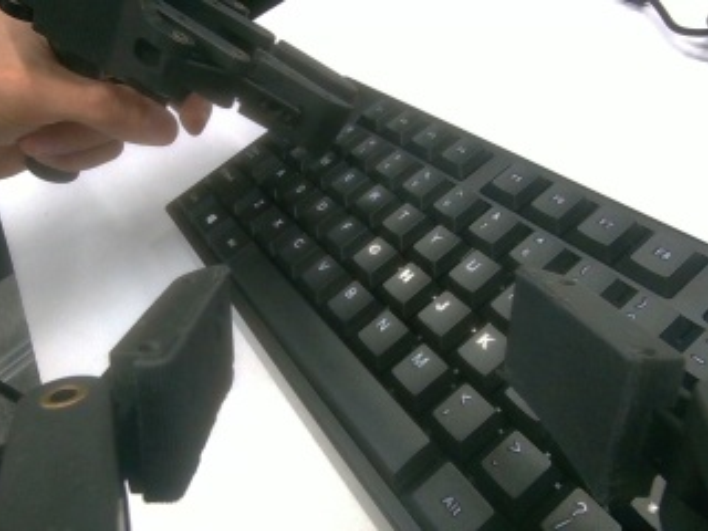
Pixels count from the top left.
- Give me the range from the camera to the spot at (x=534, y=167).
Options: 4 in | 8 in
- 8 in
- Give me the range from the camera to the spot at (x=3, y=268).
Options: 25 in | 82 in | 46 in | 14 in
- 46 in
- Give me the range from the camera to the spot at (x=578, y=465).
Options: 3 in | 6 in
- 3 in
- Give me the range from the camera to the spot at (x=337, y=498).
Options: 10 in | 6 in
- 6 in
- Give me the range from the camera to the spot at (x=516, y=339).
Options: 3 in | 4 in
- 4 in
